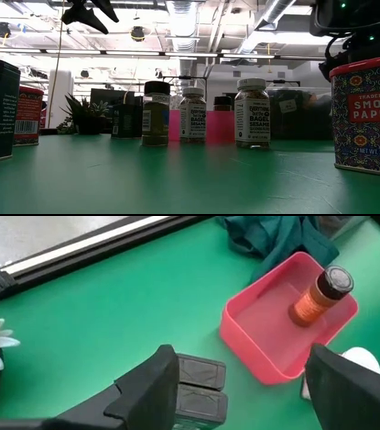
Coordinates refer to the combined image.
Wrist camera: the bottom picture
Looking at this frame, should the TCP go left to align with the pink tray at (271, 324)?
No

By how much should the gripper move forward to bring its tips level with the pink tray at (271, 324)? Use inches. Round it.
Roughly 13 in.

